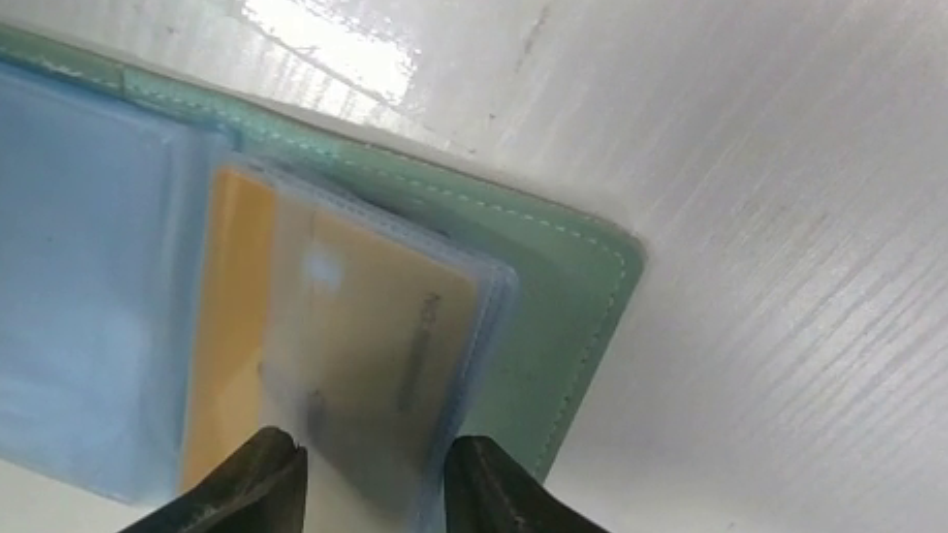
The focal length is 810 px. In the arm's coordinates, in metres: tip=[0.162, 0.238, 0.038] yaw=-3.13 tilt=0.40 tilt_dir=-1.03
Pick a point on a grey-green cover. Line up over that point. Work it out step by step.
Grey-green cover: at (577, 263)
Spot straight below the gripper: (387, 401)
Offset right in the picture ≈ 0.033 m
Offset up in the picture ≈ 0.029 m
Picture right, in the arm's axes = (cos(yaw), sin(yaw)) = (cos(-3.13), sin(-3.13)) = (-1.000, -0.012)
Picture up, in the arm's axes = (-sin(yaw), cos(yaw)) = (0.012, -1.000)
Move = offset right × picture right + offset up × picture up = 0.033 × (-1.000, -0.012) + 0.029 × (0.012, -1.000) = (-0.033, -0.029) m
New position = tip + move = (0.162, 0.238) + (-0.033, -0.029) = (0.129, 0.209) m
Distance to move = √((-0.033)² + (-0.029)²) = 0.044 m
Lined up before moving (within 0.02 m)? 0.044 ≥ 0.02, so no
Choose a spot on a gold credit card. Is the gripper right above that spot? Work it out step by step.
Gold credit card: at (337, 327)
Spot straight below the gripper: (387, 401)
Offset right in the picture ≈ -0.011 m
Offset up in the picture ≈ 0.015 m
Picture right, in the arm's axes = (cos(yaw), sin(yaw)) = (cos(-3.13), sin(-3.13)) = (-1.000, -0.012)
Picture up, in the arm's axes = (-sin(yaw), cos(yaw)) = (0.012, -1.000)
Move = offset right × picture right + offset up × picture up = -0.011 × (-1.000, -0.012) + 0.015 × (0.012, -1.000) = (0.011, -0.015) m
New position = tip + move = (0.162, 0.238) + (0.011, -0.015) = (0.173, 0.223) m
Distance to move = √(0.011² + (-0.015)²) = 0.019 m
Lined up (within 0.02 m)? 0.019 < 0.02, so yes
